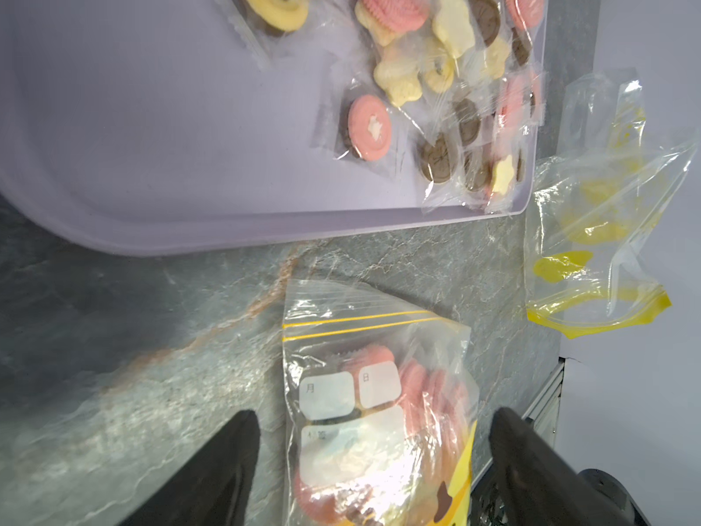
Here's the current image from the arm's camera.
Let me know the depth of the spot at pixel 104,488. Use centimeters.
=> 11.3 centimeters
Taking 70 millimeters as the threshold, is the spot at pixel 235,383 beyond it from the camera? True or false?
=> true
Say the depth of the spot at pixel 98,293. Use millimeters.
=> 104 millimeters
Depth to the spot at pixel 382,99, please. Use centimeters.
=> 16.3 centimeters
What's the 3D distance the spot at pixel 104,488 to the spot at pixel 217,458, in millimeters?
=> 73 millimeters
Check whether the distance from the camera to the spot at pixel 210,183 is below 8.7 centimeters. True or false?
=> false
